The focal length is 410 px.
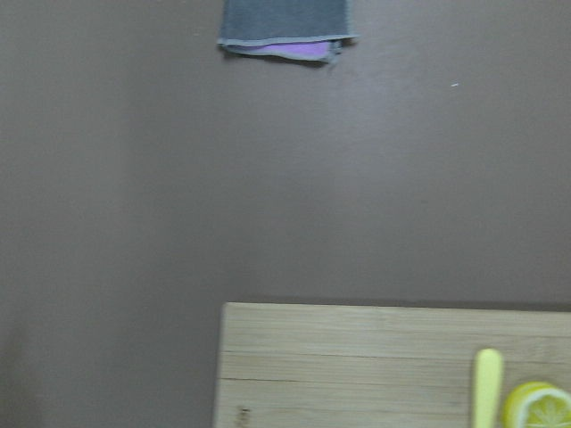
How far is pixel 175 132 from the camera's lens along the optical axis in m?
0.411

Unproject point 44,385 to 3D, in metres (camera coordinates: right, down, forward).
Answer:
(-0.221, 0.158, 0.375)

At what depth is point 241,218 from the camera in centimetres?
39.8

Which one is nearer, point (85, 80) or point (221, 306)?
point (221, 306)

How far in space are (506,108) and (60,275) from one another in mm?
465

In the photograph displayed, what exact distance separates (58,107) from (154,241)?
0.557 ft

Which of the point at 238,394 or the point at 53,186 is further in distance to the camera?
the point at 53,186

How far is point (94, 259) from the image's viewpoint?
392 mm

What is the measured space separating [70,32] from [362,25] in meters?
0.304

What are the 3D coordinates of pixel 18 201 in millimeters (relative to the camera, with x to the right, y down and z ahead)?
(-261, -10, 400)

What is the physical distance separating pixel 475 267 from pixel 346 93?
21.1 centimetres

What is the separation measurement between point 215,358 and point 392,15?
15.10 inches

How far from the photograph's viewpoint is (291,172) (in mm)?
405

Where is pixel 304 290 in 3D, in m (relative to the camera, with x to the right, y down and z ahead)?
(0.017, 0.073, 0.387)

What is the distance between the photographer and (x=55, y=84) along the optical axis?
0.418 m

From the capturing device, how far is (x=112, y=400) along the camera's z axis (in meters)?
0.372

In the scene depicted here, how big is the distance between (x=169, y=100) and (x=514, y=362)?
0.404 m

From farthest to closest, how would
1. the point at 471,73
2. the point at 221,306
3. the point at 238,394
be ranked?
1. the point at 471,73
2. the point at 221,306
3. the point at 238,394

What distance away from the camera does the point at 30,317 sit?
0.384 metres

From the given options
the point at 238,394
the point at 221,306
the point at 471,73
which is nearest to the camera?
the point at 238,394

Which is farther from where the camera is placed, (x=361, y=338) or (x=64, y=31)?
(x=64, y=31)

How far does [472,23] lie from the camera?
0.426 m

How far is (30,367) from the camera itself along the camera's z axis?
0.377 metres
